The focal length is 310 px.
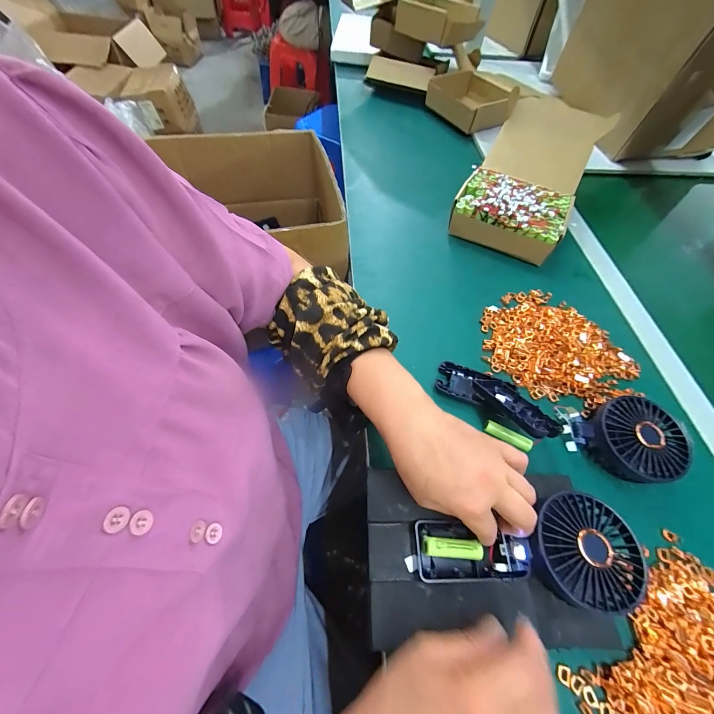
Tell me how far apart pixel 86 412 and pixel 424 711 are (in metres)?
0.245

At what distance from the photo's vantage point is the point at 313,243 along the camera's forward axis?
1.656 ft

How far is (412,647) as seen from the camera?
0.681 ft

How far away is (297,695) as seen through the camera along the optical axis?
355 mm

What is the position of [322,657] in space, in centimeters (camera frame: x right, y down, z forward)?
(-4.8, 41.8, 43.1)

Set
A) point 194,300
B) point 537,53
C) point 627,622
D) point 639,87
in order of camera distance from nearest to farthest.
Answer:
point 194,300
point 627,622
point 639,87
point 537,53

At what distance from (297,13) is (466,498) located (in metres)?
2.184

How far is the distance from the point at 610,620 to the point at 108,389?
0.425 meters

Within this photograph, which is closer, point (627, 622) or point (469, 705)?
point (469, 705)

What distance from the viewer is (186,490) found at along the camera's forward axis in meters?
0.197

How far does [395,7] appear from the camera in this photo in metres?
0.710

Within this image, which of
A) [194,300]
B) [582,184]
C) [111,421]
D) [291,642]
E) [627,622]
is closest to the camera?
[111,421]

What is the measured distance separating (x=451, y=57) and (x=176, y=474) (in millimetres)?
1204

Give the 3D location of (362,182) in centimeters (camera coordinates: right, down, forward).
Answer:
(1.1, -34.1, 60.5)

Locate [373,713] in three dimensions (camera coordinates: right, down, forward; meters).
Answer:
(0.010, 0.213, 0.185)

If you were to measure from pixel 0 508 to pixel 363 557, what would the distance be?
0.942 m

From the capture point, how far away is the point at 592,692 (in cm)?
24.7

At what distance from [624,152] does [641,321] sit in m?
0.450

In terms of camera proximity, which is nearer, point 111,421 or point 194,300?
point 111,421

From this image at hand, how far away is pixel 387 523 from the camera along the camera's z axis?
0.287m

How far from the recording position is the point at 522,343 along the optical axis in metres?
0.404

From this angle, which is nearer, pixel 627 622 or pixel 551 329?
pixel 627 622

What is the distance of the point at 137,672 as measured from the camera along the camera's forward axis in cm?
15.3
